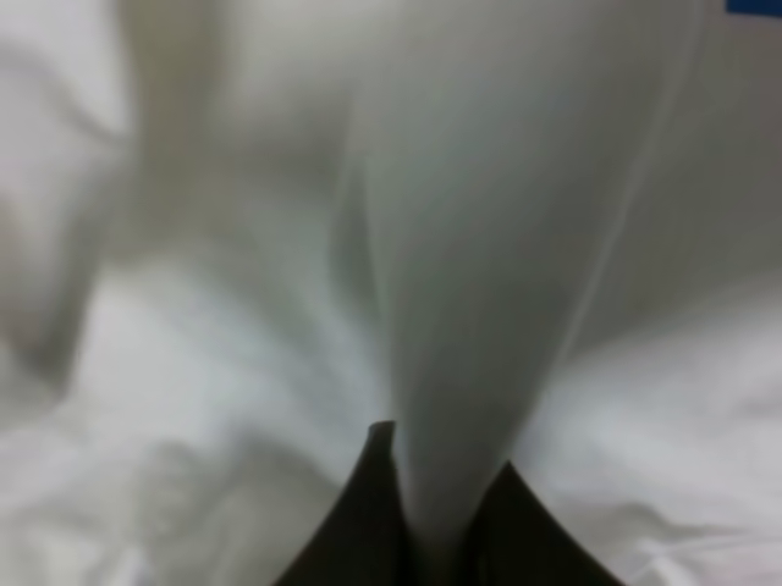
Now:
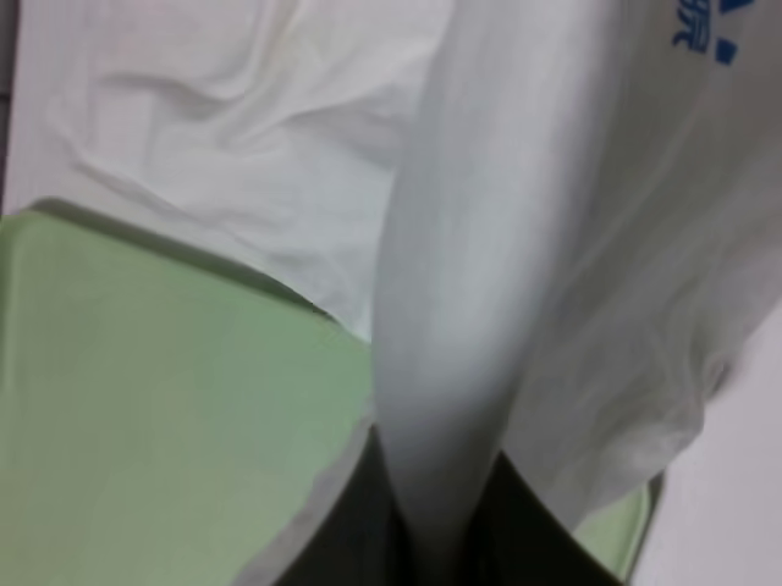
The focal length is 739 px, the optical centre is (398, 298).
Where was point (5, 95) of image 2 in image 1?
out of view
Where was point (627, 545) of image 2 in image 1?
out of view
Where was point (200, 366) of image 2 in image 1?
out of view
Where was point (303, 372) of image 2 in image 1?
out of view
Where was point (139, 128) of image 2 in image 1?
out of view
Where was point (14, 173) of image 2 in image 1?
out of view
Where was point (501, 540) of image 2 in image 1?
on the gripper
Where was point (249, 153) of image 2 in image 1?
out of view
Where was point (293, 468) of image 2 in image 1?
out of view
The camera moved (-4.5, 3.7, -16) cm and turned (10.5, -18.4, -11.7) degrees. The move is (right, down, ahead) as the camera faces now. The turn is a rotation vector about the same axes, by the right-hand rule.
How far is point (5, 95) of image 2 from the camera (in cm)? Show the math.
Match in image 1: out of view, so can't triangulate
Estimated depth ~ 39.4 cm
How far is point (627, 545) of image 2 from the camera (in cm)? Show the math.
Match in image 1: out of view, so can't triangulate
Estimated depth ~ 30.0 cm
